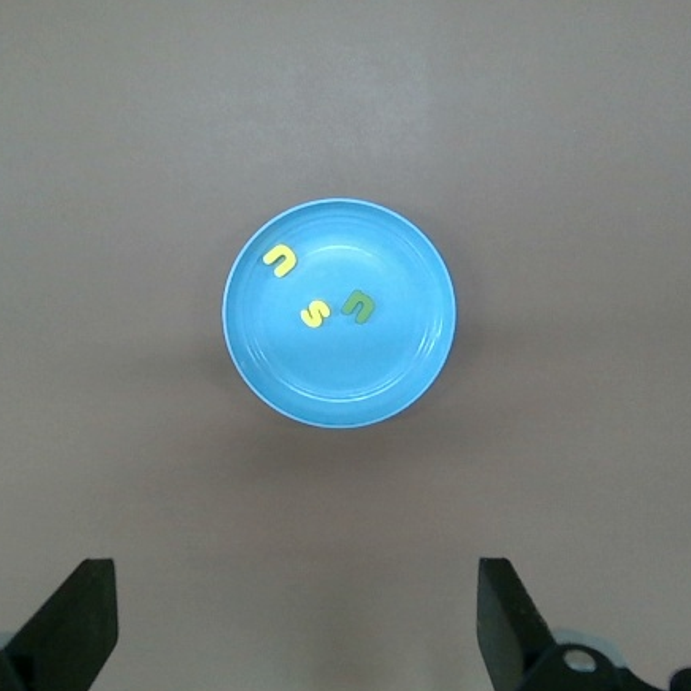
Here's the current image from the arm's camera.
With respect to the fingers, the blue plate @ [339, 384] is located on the right.
